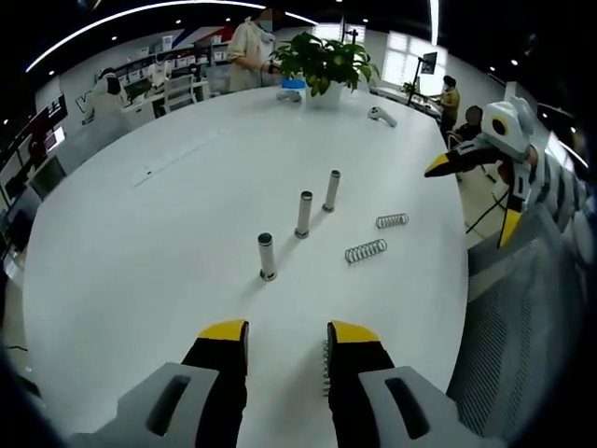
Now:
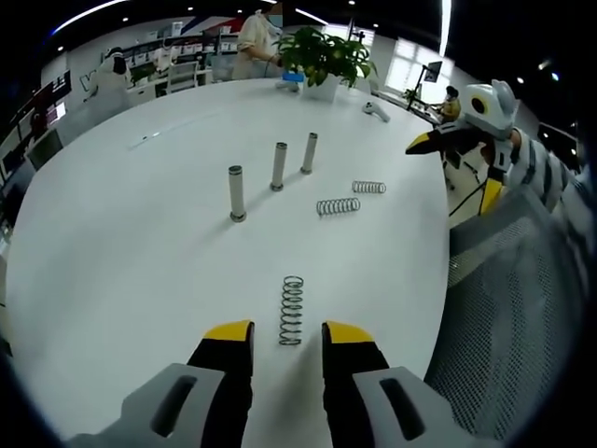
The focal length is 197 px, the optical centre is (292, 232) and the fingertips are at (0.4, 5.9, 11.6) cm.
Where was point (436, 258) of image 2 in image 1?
[454, 281]
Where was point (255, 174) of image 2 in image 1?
[271, 206]
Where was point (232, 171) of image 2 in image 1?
[262, 242]
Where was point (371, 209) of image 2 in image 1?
[395, 243]
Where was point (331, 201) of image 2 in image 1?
[359, 247]
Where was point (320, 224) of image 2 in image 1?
[349, 270]
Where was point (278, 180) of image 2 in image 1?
[304, 227]
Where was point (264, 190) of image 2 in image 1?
[289, 238]
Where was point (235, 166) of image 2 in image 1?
[264, 235]
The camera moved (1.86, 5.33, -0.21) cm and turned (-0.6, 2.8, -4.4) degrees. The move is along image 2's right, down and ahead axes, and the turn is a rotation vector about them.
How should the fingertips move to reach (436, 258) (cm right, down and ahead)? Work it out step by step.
Match in image 1: (454, 281)
Lens distortion: too large to triangulate
Depth ≈ 20.0 cm
Right of the camera ≈ 18.2 cm
Down from the camera ≈ 3.3 cm
Offset = (right, down, depth) - fingertips = (18.2, 3.3, 20.0) - (0.4, 5.9, 11.6) = (17.8, -2.6, 8.4) cm
Between the fingers? no
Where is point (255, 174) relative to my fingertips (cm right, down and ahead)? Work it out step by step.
Match in image 1: (271, 206)
Lens distortion: too large to triangulate
Depth ≈ 25.2 cm
Right of the camera ≈ -5.0 cm
Down from the camera ≈ -7.8 cm
Offset = (right, down, depth) - fingertips = (-5.0, -7.8, 25.2) - (0.4, 5.9, 11.6) = (-5.4, -13.7, 13.6) cm
Between the fingers? no
